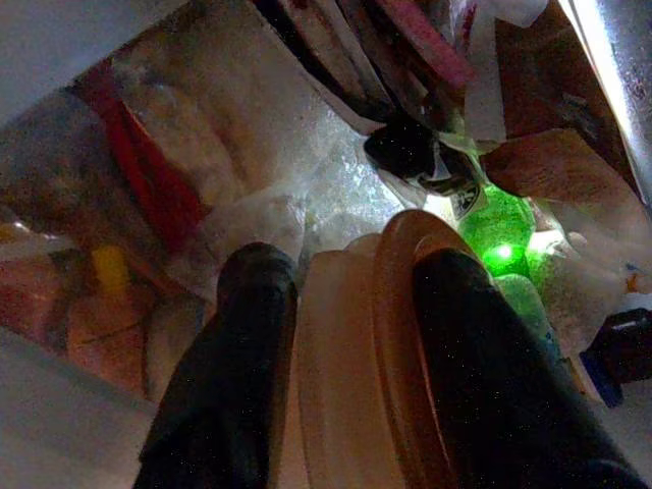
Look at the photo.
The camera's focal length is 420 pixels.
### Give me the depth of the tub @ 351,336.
8.7 cm

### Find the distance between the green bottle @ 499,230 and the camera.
37.0 cm

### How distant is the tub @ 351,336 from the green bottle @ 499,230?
32.2 cm

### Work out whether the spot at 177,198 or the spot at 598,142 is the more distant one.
the spot at 177,198

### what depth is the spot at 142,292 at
28.4 cm

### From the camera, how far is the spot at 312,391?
8.5 cm

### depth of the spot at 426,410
7.6 cm

